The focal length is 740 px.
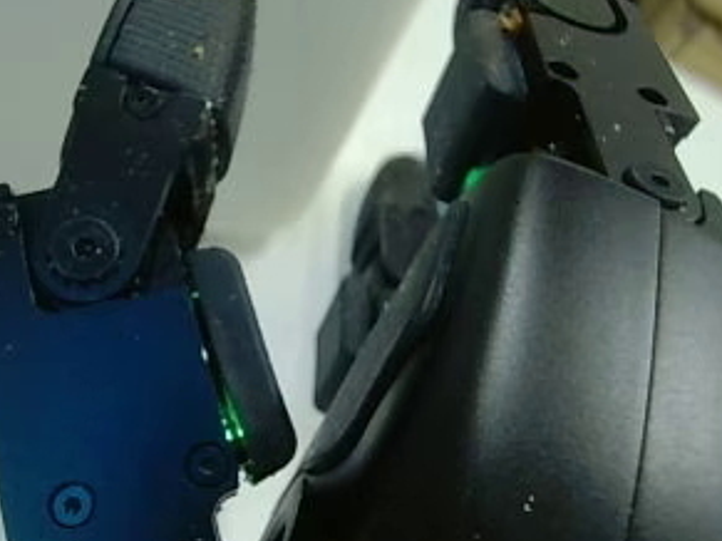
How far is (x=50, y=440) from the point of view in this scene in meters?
0.069

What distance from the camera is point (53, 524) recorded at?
0.067 m

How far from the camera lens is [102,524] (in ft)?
0.222

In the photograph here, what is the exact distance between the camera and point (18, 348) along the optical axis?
0.071m

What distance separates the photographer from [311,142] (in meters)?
0.231

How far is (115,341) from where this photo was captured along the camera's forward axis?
7.3cm

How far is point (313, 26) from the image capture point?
0.198m

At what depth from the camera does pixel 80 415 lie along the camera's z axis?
7.0 centimetres

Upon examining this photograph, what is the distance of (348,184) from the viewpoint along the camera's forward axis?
11.97 inches
